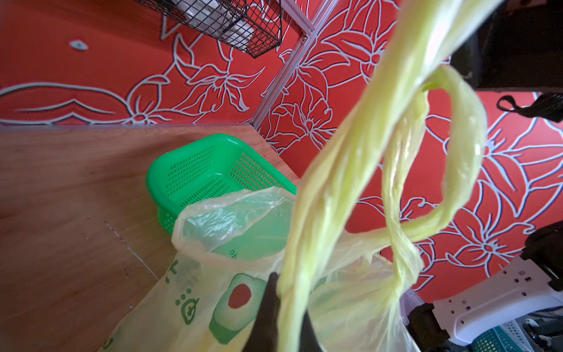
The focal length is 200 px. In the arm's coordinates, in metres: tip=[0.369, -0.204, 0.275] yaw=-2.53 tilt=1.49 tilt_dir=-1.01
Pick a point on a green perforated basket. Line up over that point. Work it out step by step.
Green perforated basket: at (215, 166)
Where the gripper would land: (285, 281)
Error right in the image: about -0.055 m
Error up in the image: about 0.352 m
Image right, in the arm's axes = (cos(yaw), sin(yaw)) = (cos(-2.53), sin(-2.53)) = (-0.819, -0.574)
Image up, in the arm's axes = (-sin(yaw), cos(yaw)) = (0.574, -0.819)
Move = error right * image right + error up * image up = -0.055 * (-0.819, -0.574) + 0.352 * (0.574, -0.819) = (0.247, -0.257) m
New position = tip + move = (0.369, -0.204) + (0.247, -0.257) = (0.616, -0.461) m
Length of the move = sqrt(0.247^2 + (-0.257)^2) = 0.356 m
Lined up before the move (within 0.02 m)? 0.356 >= 0.02, so no
